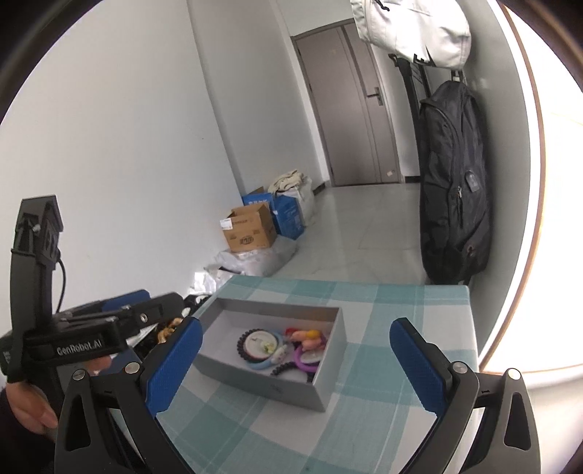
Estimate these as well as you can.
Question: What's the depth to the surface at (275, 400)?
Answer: 20.5 cm

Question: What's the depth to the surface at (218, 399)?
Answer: 21.7 cm

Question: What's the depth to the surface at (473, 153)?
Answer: 28.6 cm

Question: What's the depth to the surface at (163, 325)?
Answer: 93.7 cm

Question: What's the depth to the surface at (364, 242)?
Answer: 133.2 cm

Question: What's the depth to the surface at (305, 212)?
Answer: 167.8 cm

